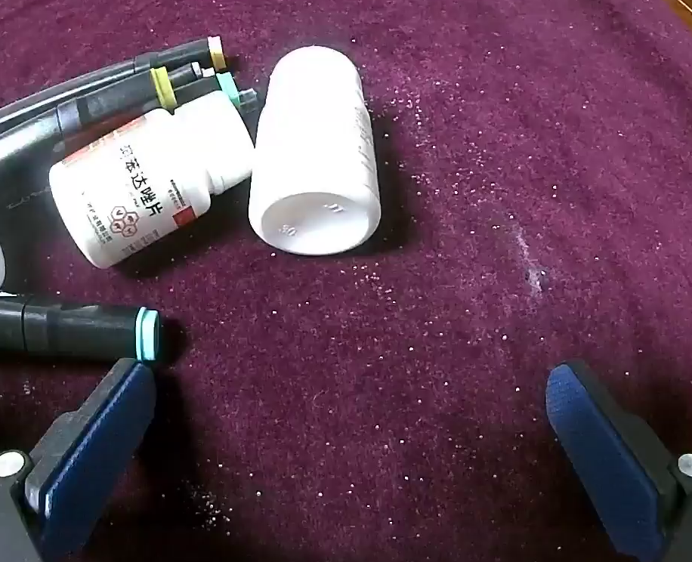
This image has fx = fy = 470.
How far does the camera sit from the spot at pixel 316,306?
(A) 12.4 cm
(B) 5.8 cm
A
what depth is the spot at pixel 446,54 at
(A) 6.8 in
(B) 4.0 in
A
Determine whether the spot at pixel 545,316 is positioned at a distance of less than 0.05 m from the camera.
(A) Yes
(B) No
B
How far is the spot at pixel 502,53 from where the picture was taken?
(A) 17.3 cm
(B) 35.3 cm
A
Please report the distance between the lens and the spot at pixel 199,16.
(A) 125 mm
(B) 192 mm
B
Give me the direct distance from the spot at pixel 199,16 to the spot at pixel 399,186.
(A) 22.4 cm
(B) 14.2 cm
B
